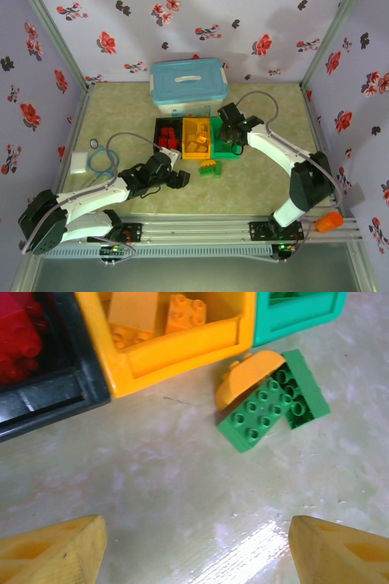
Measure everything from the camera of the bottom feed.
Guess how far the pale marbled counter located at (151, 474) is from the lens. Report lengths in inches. ~7 in
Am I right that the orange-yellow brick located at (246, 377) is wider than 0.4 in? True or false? true
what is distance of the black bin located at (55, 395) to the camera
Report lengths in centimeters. ~13 cm
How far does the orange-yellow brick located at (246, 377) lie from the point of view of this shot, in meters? ~0.19 m
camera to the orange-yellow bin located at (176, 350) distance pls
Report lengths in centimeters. ~16 cm
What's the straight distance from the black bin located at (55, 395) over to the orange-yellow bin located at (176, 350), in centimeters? ~8 cm
